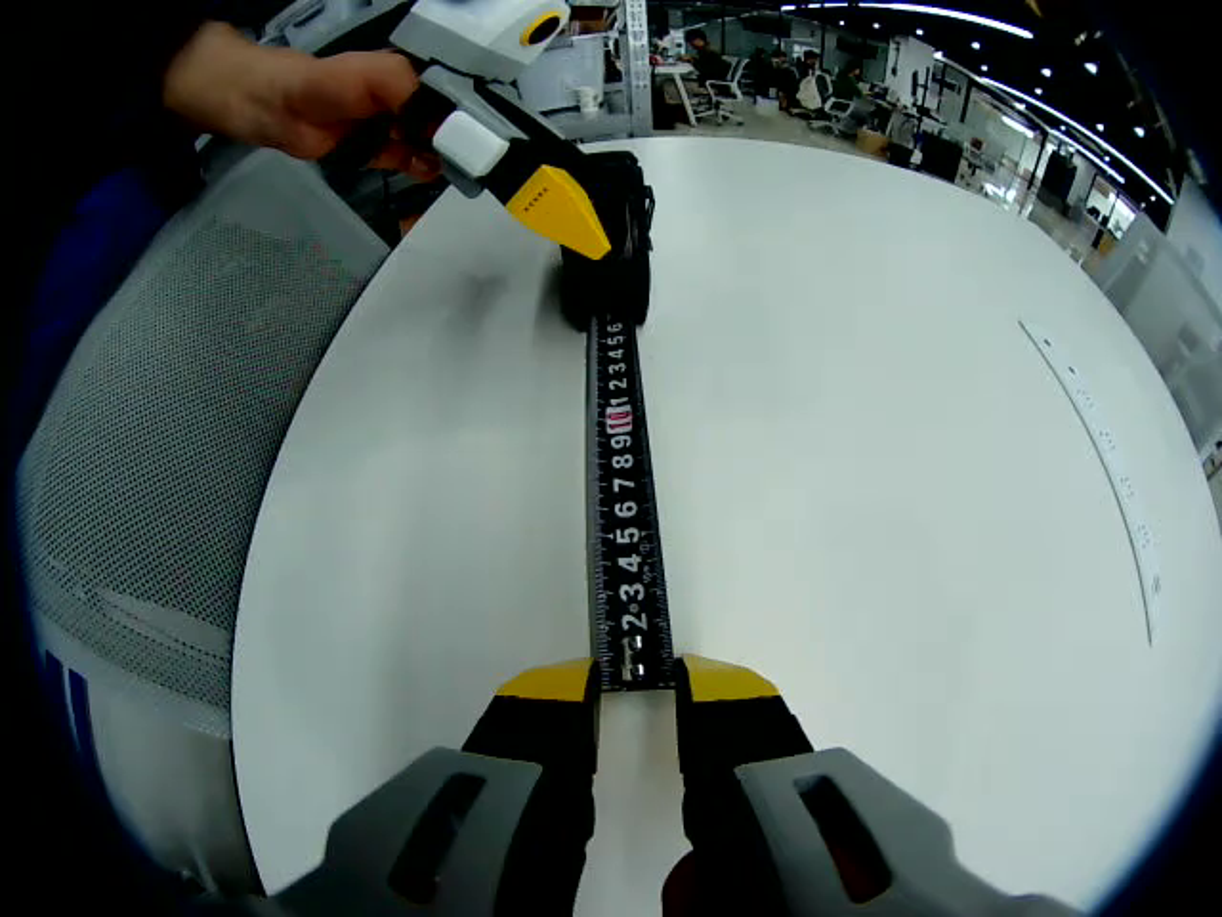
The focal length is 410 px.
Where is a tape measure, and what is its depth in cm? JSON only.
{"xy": [631, 616], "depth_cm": 12.2}
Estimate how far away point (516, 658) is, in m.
0.132
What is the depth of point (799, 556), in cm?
14.3
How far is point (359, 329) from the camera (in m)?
0.245
